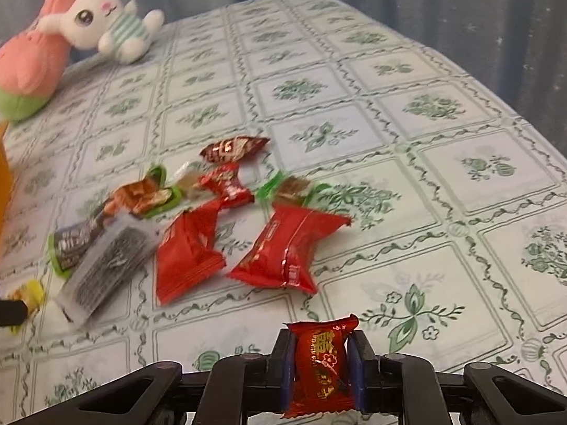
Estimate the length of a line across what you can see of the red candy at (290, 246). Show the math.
Real size ≈ 4.9 cm
Endpoints: (270, 287), (309, 209)
Apparent size = √((309 - 270)² + (287 - 209)²) = 87 px
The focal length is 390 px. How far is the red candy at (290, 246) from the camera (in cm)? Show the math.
Distance from the camera = focal length · real size / apparent size = 390 · 4.9 / 87 = 22.0 cm
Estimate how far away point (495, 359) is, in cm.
17.5
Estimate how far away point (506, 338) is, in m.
0.180
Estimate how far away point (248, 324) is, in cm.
20.8
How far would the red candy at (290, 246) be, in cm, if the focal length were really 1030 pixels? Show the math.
Distance from the camera = focal length · real size / apparent size = 1030 · 4.9 / 87 = 58.0 cm
